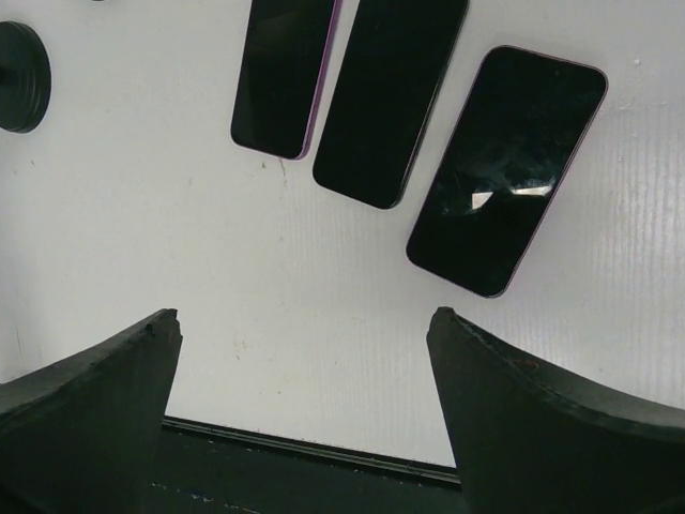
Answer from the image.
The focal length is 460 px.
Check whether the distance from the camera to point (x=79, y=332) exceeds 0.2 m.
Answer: Yes.
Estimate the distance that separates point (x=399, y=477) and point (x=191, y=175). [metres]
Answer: Looks like 0.304 m.
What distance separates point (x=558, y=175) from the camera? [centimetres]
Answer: Around 28.1 cm.
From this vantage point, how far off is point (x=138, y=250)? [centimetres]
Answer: About 43.9 cm.
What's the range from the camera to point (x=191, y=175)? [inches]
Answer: It's roughly 15.7 in from the lens.
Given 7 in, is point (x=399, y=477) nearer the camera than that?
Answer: No.
